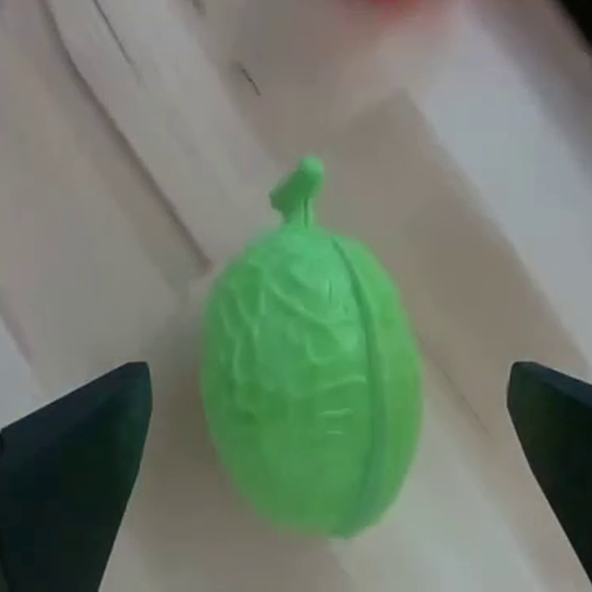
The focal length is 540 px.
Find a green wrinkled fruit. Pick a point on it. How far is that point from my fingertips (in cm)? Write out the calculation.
Where the fingertips would meet: at (348, 385), depth ≈ 10.9 cm
Green wrinkled fruit: at (309, 356), depth ≈ 10.5 cm
Forward = object depth - fingertip depth = 10.5 - 10.9 = -0.4 cm
Right of the fingertips ≈ -0.8 cm
Down from the fingertips ≈ -0.6 cm
Total distance = √(forward² + right² + down²) = √((-0.4)² + (-0.8)² + (-0.6)²) = 1.1 cm
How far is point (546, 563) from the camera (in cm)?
14.4
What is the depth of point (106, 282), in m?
0.149
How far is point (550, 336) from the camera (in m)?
0.149
